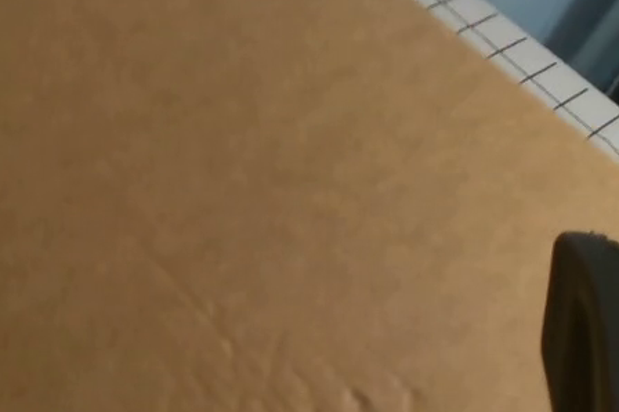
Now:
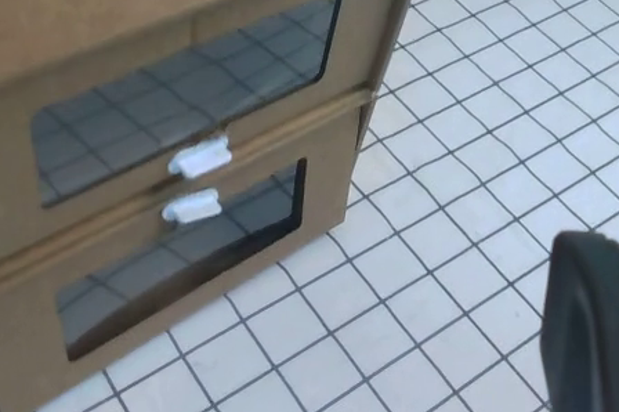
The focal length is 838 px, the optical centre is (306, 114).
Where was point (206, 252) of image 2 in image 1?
out of view
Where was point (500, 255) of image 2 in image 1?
out of view
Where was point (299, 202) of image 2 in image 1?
out of view
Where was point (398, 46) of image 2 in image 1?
hidden
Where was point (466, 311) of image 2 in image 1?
out of view
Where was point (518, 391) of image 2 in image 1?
out of view
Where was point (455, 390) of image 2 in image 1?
out of view
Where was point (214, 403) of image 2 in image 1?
out of view
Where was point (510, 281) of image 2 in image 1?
out of view
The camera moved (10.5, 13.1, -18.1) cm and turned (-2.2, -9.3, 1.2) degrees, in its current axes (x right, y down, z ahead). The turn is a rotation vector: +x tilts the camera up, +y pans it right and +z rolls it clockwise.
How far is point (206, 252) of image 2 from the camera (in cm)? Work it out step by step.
Match in image 1: out of view, so can't triangulate
Depth by eye ≈ 56.9 cm
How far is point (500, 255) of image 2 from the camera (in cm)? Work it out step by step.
Match in image 1: out of view, so can't triangulate
Depth by eye ≈ 64.7 cm
